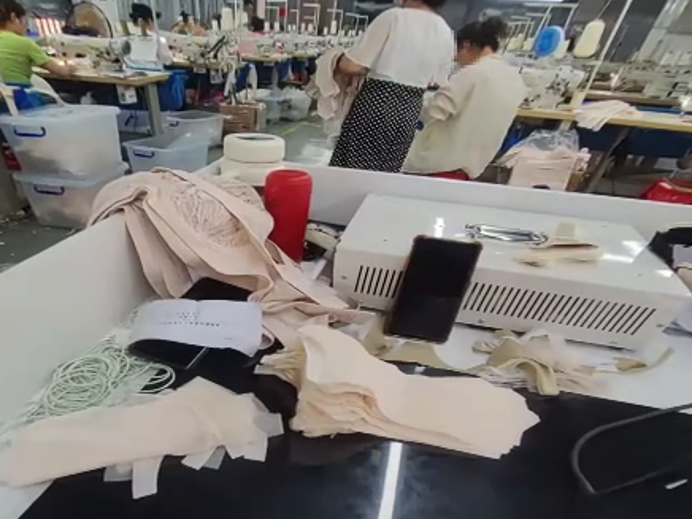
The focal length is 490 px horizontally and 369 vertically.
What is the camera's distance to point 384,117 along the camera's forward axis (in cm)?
244.0

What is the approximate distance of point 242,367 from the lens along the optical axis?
0.48 metres

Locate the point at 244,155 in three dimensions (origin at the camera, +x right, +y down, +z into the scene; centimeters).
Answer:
(-15.0, -19.1, 76.9)

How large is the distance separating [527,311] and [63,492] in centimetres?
54.8

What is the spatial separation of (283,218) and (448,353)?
0.33 metres

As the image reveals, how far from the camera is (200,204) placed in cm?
58.1

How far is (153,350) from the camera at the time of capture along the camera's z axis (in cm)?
47.8

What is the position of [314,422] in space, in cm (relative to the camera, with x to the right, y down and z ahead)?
(-2.5, 18.1, 39.1)

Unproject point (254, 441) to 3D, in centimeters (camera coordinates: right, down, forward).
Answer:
(-7.5, 20.0, 37.5)

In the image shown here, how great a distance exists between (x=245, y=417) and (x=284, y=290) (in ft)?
0.75

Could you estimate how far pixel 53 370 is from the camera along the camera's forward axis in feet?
1.43

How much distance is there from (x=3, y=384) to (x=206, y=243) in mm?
286

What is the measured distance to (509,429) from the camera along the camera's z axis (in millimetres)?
440

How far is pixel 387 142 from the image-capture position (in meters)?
2.52

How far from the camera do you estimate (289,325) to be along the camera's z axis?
0.54m

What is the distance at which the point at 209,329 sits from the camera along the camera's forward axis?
503mm
